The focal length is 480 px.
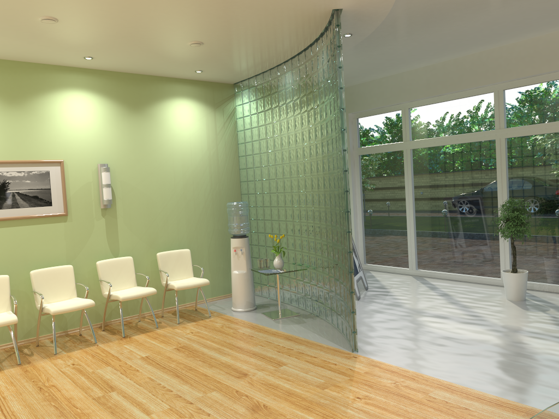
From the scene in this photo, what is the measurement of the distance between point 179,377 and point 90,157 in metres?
3.25

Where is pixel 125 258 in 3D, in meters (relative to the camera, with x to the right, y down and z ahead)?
(-2.03, 0.65, 6.40)

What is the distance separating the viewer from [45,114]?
591cm

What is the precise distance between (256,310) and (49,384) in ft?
9.40

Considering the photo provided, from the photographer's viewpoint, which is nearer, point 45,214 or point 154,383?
point 154,383

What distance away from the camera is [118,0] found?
4134 mm

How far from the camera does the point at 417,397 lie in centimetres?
372

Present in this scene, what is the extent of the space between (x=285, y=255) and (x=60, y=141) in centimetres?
330

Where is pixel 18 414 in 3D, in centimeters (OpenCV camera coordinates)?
(-207, 163, 384)

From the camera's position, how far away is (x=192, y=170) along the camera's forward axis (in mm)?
7194

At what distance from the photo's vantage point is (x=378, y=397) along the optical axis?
148 inches

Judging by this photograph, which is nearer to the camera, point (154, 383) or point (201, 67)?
point (154, 383)

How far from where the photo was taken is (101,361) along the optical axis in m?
4.98

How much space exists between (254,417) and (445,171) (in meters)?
5.61

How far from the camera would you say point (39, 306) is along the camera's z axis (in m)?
5.54

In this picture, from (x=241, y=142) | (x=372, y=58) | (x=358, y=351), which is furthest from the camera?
(x=241, y=142)

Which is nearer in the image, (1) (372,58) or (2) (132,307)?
(2) (132,307)

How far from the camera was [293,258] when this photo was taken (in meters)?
6.68

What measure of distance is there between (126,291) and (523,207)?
5302 mm

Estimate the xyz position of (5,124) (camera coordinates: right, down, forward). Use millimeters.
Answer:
(-3186, -988, 5634)

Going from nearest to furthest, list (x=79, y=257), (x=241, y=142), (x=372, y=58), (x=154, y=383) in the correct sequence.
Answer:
(x=154, y=383)
(x=79, y=257)
(x=372, y=58)
(x=241, y=142)

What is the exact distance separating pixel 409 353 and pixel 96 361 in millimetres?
3158

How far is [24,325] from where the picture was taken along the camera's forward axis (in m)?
5.76
